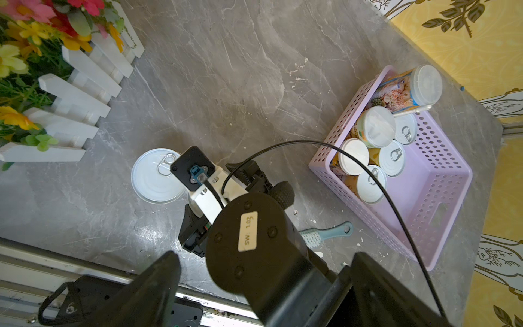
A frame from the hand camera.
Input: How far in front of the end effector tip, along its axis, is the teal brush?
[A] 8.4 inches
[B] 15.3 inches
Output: A
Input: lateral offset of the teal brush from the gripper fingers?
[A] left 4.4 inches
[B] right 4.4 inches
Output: B
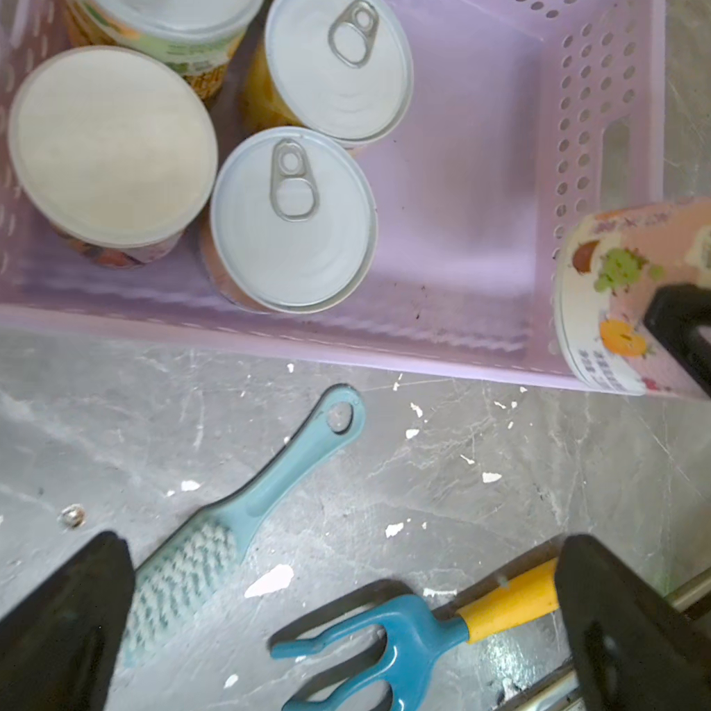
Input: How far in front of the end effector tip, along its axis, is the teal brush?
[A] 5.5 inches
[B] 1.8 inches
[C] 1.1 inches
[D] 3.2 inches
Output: D
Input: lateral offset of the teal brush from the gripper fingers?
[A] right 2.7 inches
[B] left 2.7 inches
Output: B
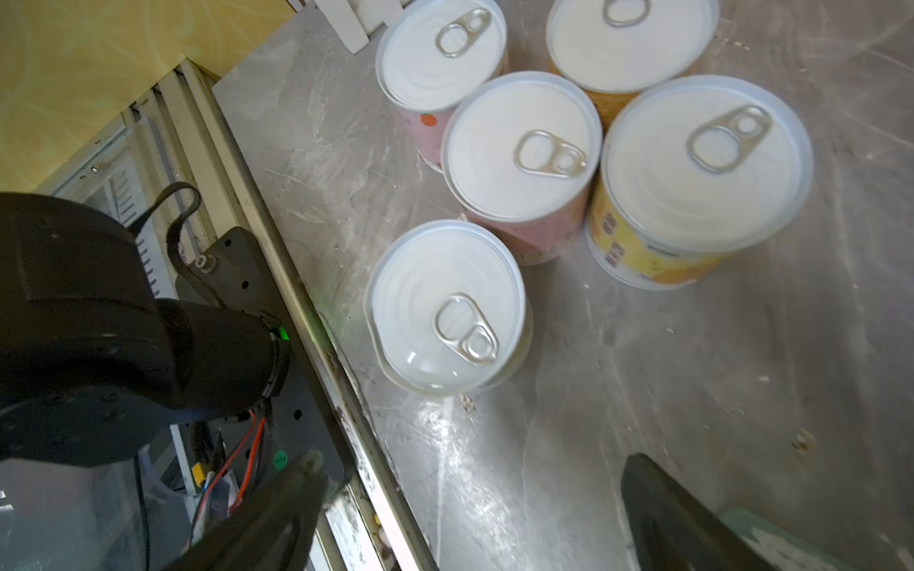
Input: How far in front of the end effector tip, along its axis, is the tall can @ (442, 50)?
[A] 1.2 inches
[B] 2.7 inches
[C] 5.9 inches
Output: C
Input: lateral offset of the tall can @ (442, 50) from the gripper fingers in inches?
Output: left 0.5 inches
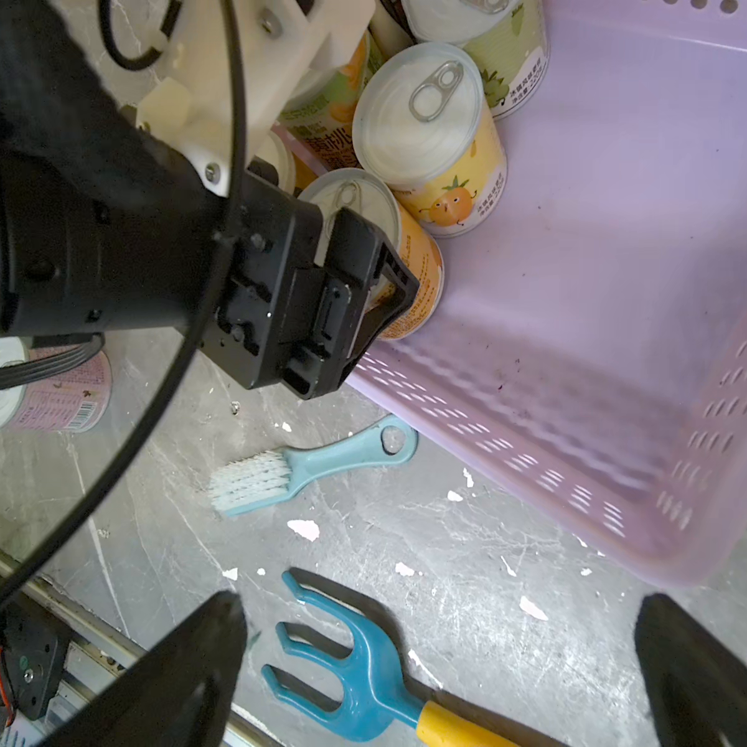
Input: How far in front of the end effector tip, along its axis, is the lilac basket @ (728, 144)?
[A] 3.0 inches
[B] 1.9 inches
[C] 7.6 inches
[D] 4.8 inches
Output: C
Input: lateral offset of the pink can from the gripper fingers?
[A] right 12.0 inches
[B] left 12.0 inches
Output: B
